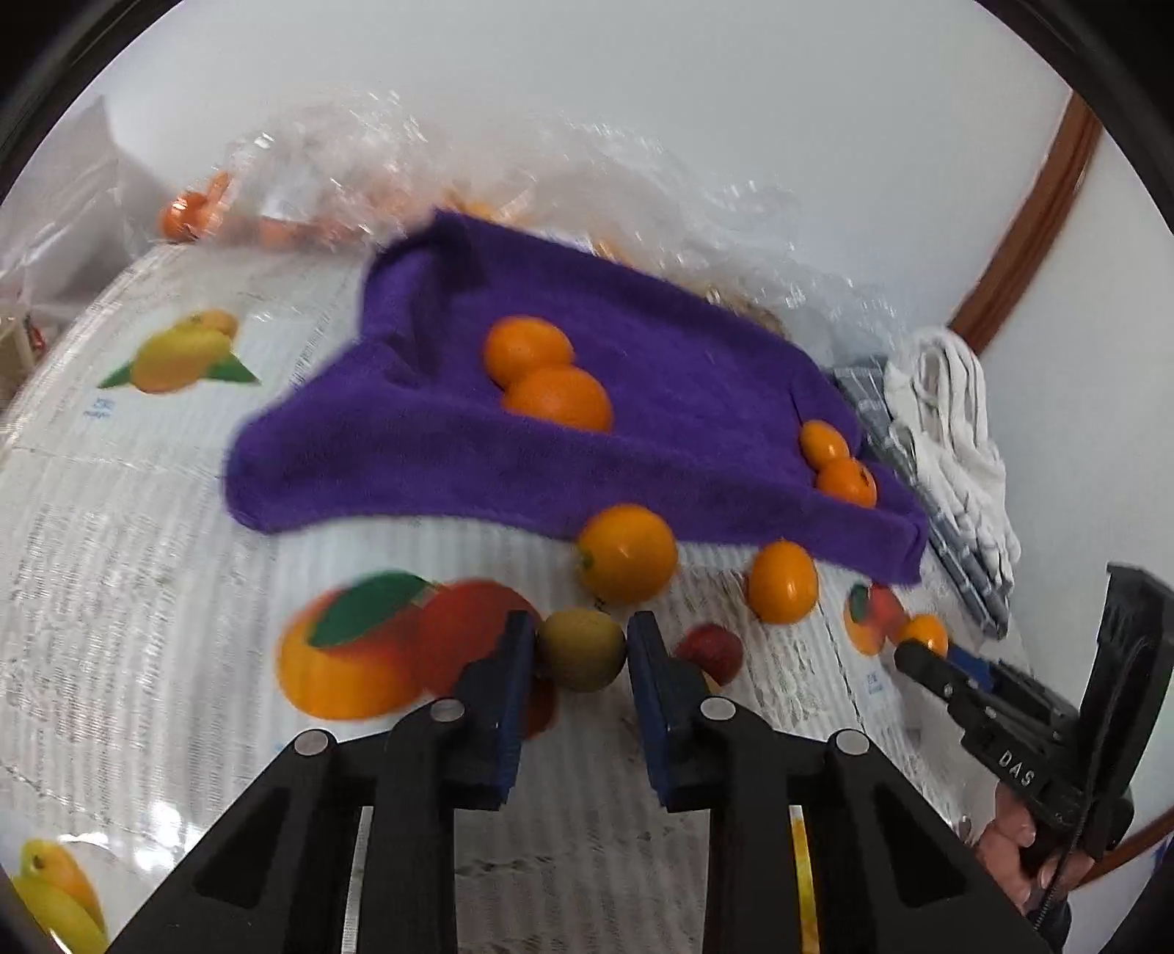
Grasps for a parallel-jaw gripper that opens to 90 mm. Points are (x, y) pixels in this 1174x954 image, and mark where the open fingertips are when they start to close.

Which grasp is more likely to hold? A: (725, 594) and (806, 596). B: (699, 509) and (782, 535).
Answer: A

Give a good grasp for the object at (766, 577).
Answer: [[707, 597], [823, 612]]

